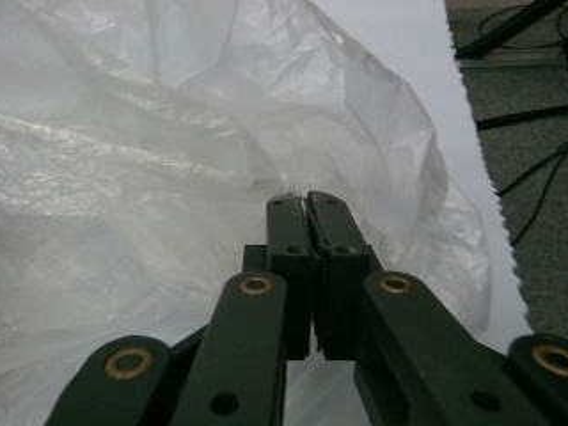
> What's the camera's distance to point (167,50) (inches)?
7.4
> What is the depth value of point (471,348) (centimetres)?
5.7
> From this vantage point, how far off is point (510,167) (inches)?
39.4
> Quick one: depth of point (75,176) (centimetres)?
16.5
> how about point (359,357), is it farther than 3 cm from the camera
Yes.
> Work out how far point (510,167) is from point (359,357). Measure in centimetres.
109.5
